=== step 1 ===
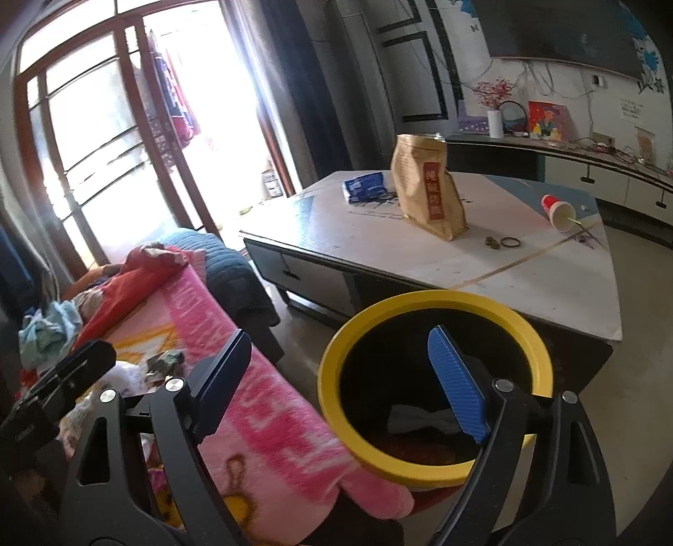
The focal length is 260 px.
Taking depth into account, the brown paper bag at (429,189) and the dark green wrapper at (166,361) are fifty-nine centimetres apart.
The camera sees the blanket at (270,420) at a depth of twenty-one centimetres.
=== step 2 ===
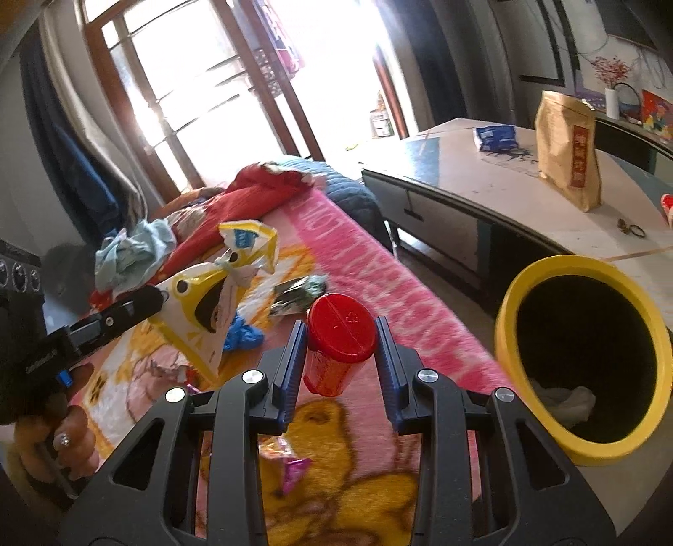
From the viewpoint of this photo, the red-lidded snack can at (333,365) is ten centimetres away.
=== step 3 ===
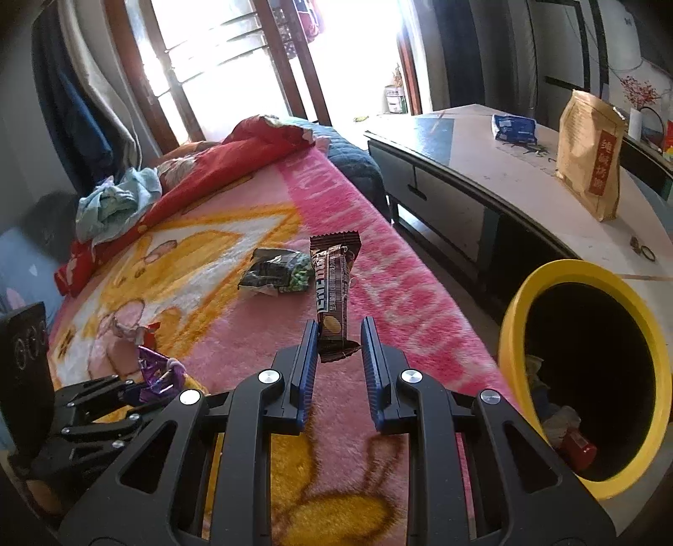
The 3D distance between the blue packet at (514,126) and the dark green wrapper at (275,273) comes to eighty-eight centimetres.
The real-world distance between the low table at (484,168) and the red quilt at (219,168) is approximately sixty-two centimetres.
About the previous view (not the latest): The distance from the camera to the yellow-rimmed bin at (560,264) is twenty-five centimetres.
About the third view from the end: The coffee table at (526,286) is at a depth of forty centimetres.
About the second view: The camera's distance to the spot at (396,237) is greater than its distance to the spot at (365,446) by one hundred four centimetres.
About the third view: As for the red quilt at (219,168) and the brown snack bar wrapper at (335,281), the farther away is the red quilt.
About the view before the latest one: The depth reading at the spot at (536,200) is forty-seven centimetres.
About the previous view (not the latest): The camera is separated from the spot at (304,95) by one hundred ninety-six centimetres.
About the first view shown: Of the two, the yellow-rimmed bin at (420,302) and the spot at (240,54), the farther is the spot at (240,54).
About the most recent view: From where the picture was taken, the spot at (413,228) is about one hundred three centimetres away.
